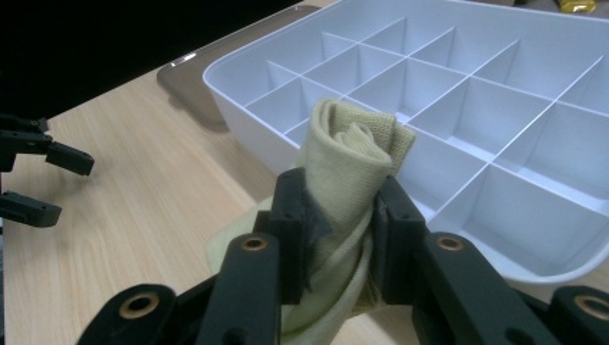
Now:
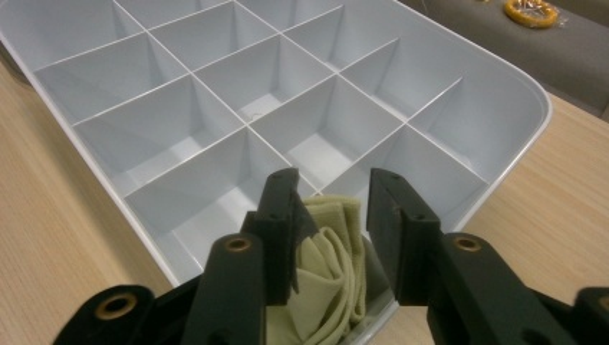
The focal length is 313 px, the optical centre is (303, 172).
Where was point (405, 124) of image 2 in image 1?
[555, 102]
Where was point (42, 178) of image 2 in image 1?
[232, 197]
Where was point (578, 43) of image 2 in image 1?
out of view
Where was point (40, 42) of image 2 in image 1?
[226, 98]
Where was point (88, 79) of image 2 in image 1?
[261, 118]
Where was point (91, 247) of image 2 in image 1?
hidden
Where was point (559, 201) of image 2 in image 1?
out of view
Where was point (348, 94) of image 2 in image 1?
[483, 91]
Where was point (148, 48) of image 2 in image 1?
[301, 88]
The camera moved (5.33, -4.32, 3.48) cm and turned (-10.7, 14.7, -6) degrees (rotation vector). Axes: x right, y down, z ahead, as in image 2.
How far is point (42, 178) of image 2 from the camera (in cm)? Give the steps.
Match in image 1: (232, 197)
Lens distortion: small
With the camera's turn undone = (232, 197) rotated by (10.7, -14.7, 6) degrees = (140, 125)
Disparity in x = 140 - 42 = 98 px
Pixels from centre = 140 - 303 = -163 px
Depth = (focal length · move right - pixels from centre · move ahead) / disparity = (313 · 5.33 - (-163) · 3.48) / 98 = (1668.29 - (-567.24)) / 98 = 2235.53 / 98 = 22.8 cm
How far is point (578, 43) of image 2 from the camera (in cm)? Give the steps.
Match in image 1: out of view, so can't triangulate
Depth ≈ 178.2 cm
